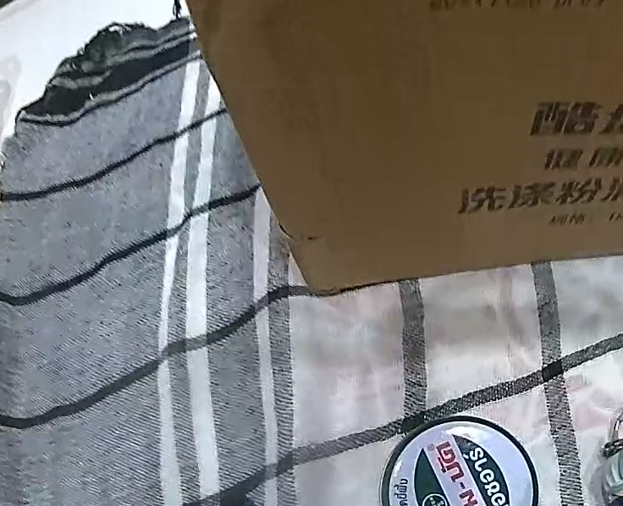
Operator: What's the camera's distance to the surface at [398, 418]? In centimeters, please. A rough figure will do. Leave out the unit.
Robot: 17
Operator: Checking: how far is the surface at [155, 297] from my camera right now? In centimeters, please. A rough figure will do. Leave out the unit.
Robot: 21
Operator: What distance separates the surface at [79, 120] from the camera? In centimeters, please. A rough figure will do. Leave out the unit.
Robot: 28
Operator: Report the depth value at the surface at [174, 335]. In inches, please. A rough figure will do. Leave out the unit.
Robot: 8
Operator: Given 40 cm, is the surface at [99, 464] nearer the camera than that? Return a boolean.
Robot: True
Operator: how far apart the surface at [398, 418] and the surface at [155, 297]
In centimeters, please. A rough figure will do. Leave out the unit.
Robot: 11
